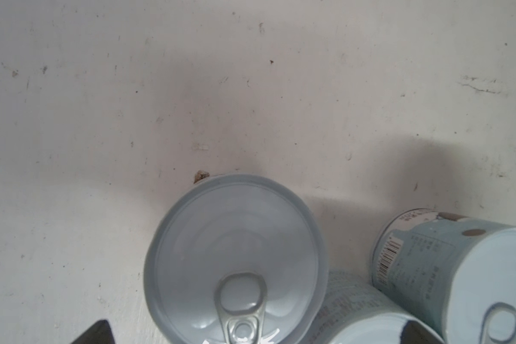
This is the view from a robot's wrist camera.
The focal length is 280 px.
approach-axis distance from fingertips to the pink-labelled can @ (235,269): 1.0 in
